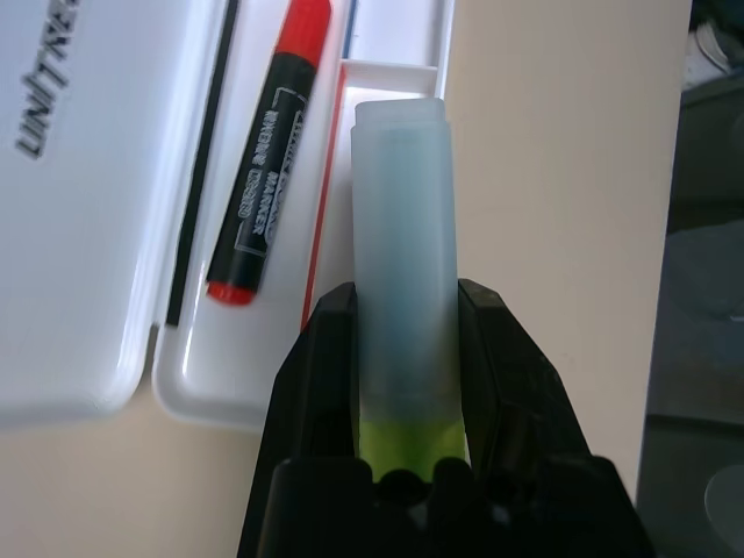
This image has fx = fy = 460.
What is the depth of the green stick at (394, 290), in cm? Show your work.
Physical span ≈ 2.5 cm
Opposite edges: (356, 292), (457, 287)
Span in pixels = √((457 − 356)² + (292 − 287)²) = 101 px
Distance from the camera = focal length × physical span / span in pixels = 460 × 2.5 / 101 = 11.4 cm
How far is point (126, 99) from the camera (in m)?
0.150
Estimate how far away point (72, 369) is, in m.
0.138
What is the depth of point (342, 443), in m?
0.081
